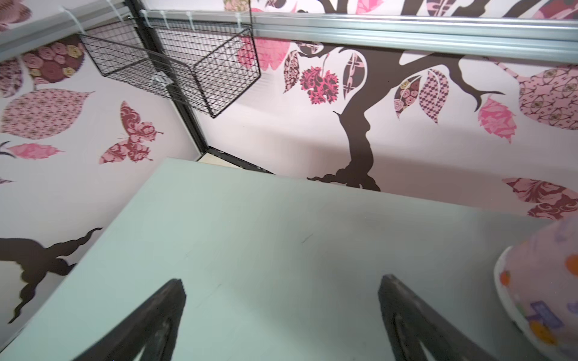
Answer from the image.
Between the surface at column 519, row 311 and the surface at column 215, row 159, the one lying at greater depth is the surface at column 215, row 159.
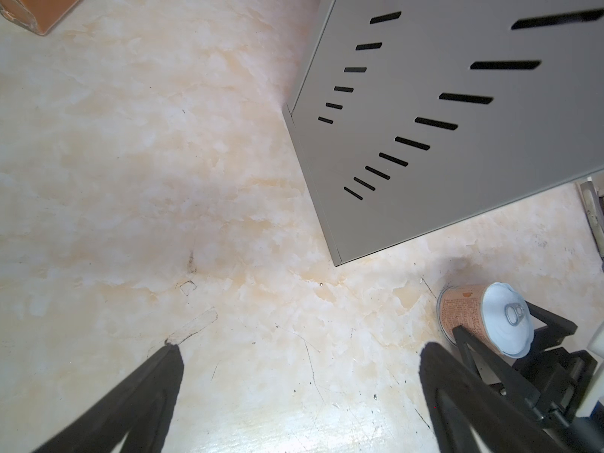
Between the surface at column 222, row 361 and the surface at column 526, row 364, the one lying at greater depth is the surface at column 526, row 364.
